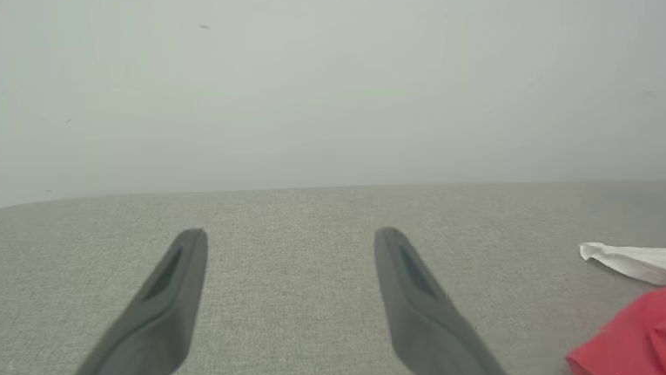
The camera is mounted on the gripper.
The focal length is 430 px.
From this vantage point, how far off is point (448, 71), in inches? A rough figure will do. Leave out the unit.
24

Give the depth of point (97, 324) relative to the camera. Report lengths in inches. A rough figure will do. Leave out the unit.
11

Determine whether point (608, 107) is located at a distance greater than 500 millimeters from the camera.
Yep

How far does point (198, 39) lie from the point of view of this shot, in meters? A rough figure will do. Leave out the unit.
0.56

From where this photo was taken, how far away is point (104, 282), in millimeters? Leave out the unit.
313

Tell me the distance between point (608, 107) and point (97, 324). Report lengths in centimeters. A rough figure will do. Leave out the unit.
73

